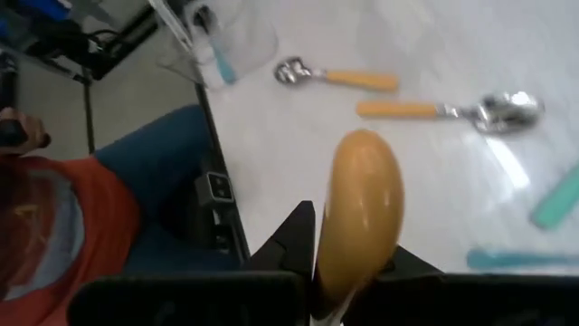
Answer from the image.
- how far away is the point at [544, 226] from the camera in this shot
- approx. 11.0 inches
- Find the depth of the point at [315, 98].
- approx. 17.0 inches
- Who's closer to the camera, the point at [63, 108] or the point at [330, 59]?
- the point at [330, 59]
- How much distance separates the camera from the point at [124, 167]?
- approx. 26.3 inches
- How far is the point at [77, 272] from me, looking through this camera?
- approx. 21.1 inches
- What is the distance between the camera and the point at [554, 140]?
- approx. 11.5 inches
